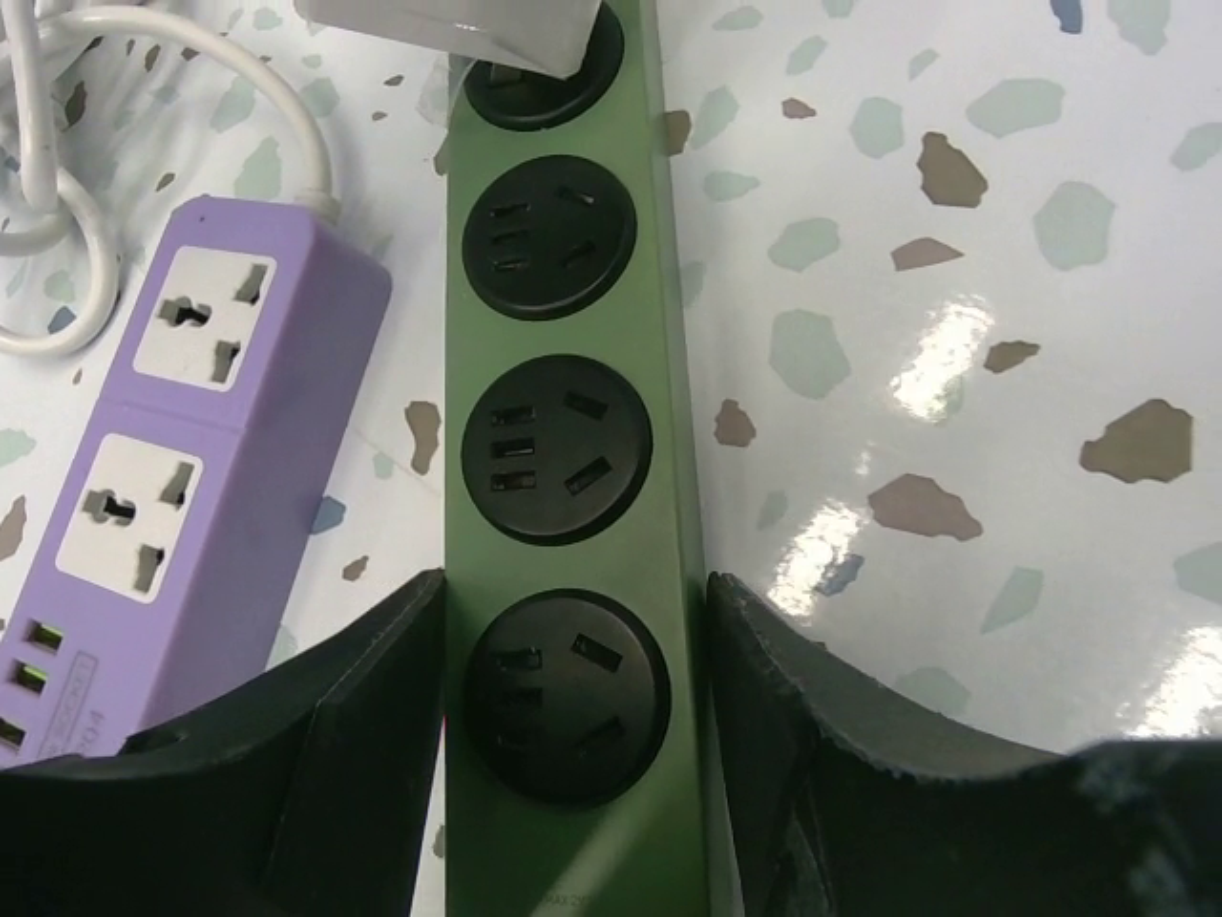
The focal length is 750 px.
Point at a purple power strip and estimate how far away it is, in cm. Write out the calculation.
Location: (104, 663)
Edges: (75, 457), (302, 548)
Size in pixels = sqrt((302 - 75)**2 + (548 - 457)**2) = 245 px
Physical size ~ 5.7 cm
Depth = focal length * physical size / size in pixels = 750 * 5.7 / 245 = 17.4 cm
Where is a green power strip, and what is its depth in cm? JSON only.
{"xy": [575, 778], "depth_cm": 12.0}
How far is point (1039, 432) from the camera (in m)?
0.14
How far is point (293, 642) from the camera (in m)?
0.18
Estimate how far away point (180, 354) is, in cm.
17.5
